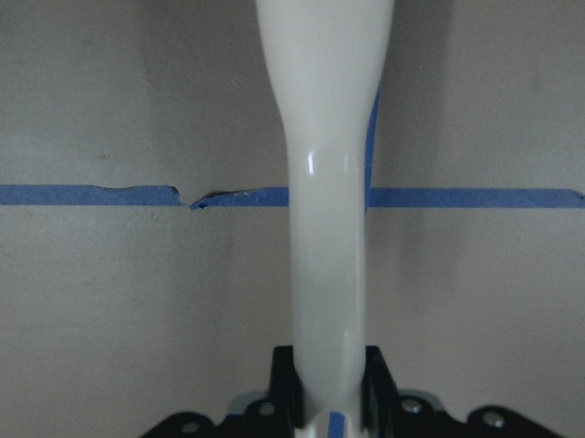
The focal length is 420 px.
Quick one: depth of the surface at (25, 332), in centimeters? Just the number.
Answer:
22.6
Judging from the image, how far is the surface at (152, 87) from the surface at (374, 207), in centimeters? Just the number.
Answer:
11.2
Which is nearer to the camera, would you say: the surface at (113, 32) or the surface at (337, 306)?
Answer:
surface at (337, 306)
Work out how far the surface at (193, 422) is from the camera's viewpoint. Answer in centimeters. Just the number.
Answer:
10.6
